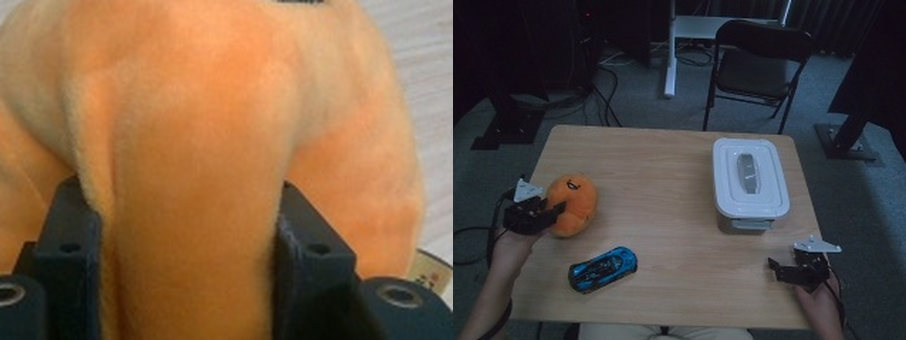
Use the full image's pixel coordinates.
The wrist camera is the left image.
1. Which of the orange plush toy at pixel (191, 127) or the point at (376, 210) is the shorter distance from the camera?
The orange plush toy at pixel (191, 127).
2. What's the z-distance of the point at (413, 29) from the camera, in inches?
13.2 inches.
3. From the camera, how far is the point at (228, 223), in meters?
0.084 meters.
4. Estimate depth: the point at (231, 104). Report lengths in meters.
0.081 meters.
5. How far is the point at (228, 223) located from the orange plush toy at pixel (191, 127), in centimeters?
1.7 centimeters.
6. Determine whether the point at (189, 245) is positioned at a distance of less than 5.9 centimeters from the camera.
No.
